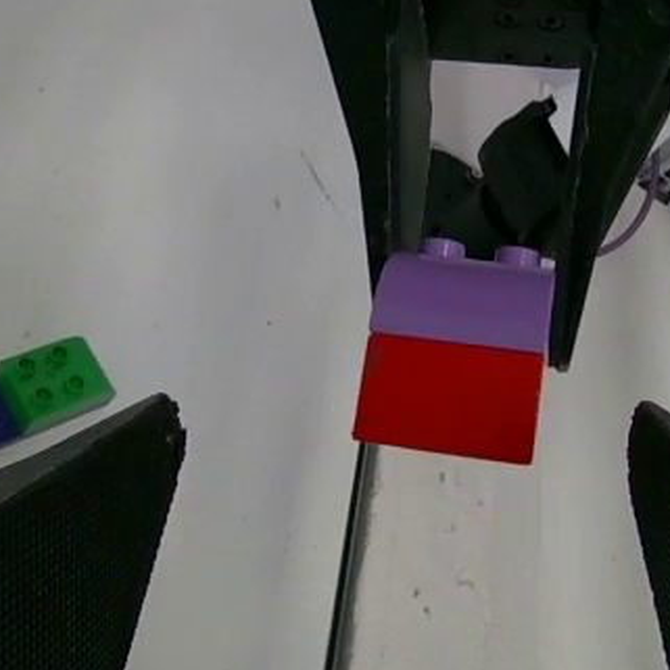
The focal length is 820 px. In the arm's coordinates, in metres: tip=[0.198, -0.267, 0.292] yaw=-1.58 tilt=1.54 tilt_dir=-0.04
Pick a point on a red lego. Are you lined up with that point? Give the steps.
Red lego: pixel (460, 399)
Spot straight below the gripper: (398, 413)
Error right in the picture ≈ 0.004 m
Error up in the picture ≈ -0.002 m
Picture right, in the arm's axes = (cos(yaw), sin(yaw)) = (cos(-1.58), sin(-1.58)) = (-0.009, -1.000)
Picture up, in the arm's axes = (-sin(yaw), cos(yaw)) = (1.000, -0.009)
Move = error right × picture right + error up × picture up = 0.004 × (-0.009, -1.000) + (-0.002) × (1.000, -0.009) = (-0.002, -0.004) m
New position = tip + move = (0.198, -0.267) + (-0.002, -0.004) = (0.196, -0.271) m
Length of the move = √((-0.002)² + (-0.004)²) = 0.004 m
Lined up (within 0.02 m)? 0.004 < 0.02, so yes
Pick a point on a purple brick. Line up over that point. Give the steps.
Purple brick: pixel (441, 299)
Spot straight below the gripper: (398, 413)
Error right in the picture ≈ -0.001 m
Error up in the picture ≈ 0.016 m
Picture right, in the arm's axes = (cos(yaw), sin(yaw)) = (cos(-1.58), sin(-1.58)) = (-0.009, -1.000)
Picture up, in the arm's axes = (-sin(yaw), cos(yaw)) = (1.000, -0.009)
Move = error right × picture right + error up × picture up = -0.001 × (-0.009, -1.000) + 0.016 × (1.000, -0.009) = (0.016, 0.001) m
New position = tip + move = (0.198, -0.267) + (0.016, 0.001) = (0.214, -0.266) m
Length of the move = √(0.016² + 0.001²) = 0.016 m
Lined up before moving (within 0.02 m)? 0.016 < 0.02, so yes
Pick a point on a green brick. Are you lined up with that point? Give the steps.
Green brick: pixel (55, 383)
Spot straight below the gripper: (398, 413)
Error right in the picture ≈ -0.032 m
Error up in the picture ≈ 0.125 m
Picture right, in the arm's axes = (cos(yaw), sin(yaw)) = (cos(-1.58), sin(-1.58)) = (-0.009, -1.000)
Picture up, in the arm's axes = (-sin(yaw), cos(yaw)) = (1.000, -0.009)
Move = error right × picture right + error up × picture up = -0.032 × (-0.009, -1.000) + 0.125 × (1.000, -0.009) = (0.125, 0.031) m
New position = tip + move = (0.198, -0.267) + (0.125, 0.031) = (0.323, -0.236) m
Length of the move = √(0.125² + 0.031²) = 0.129 m
Lined up (within 0.02 m)? 0.129 ≥ 0.02, so no
